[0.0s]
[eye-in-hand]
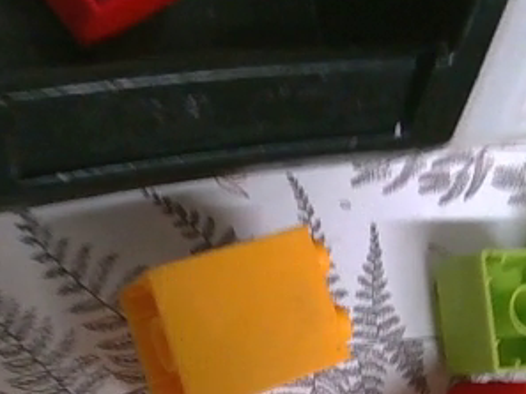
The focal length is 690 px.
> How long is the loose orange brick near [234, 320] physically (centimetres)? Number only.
4.8
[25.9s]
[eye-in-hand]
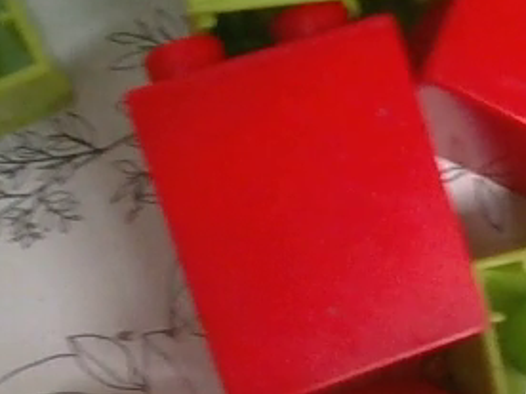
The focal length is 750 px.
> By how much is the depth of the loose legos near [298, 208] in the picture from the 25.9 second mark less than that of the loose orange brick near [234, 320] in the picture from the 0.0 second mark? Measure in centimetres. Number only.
6.1
